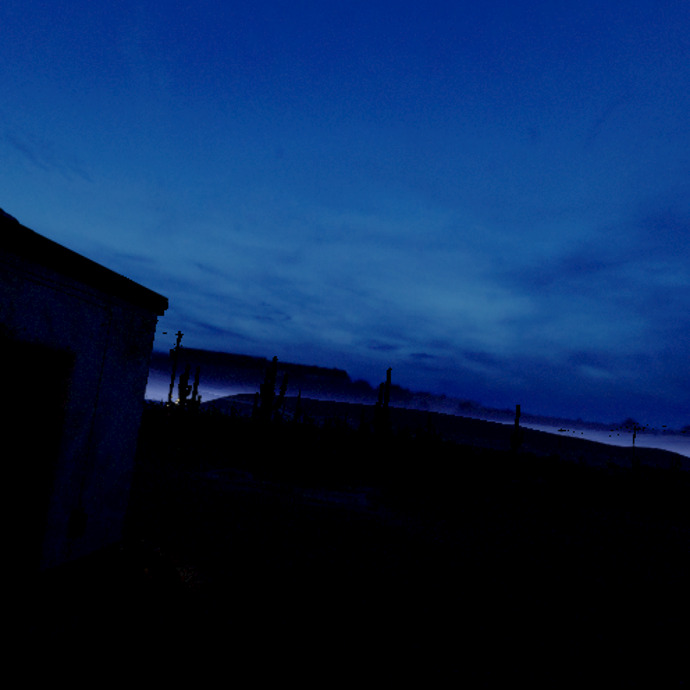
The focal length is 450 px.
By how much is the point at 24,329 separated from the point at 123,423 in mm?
1944

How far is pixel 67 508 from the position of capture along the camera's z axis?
4718 mm

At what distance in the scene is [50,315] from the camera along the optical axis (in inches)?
172

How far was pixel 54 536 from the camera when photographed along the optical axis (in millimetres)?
4559

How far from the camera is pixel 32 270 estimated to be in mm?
4124

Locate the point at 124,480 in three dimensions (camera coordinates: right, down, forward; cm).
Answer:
(-298, 183, 568)

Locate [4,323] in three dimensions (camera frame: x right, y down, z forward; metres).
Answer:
(-3.14, -0.21, 3.86)

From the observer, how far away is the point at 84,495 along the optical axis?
4.96 m

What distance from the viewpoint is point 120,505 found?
18.5 ft

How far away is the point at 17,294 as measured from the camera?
3970 mm

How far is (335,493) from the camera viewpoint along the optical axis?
2035 cm

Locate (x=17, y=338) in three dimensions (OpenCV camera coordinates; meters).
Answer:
(-3.13, -0.07, 3.99)

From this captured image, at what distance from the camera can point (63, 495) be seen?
15.3ft
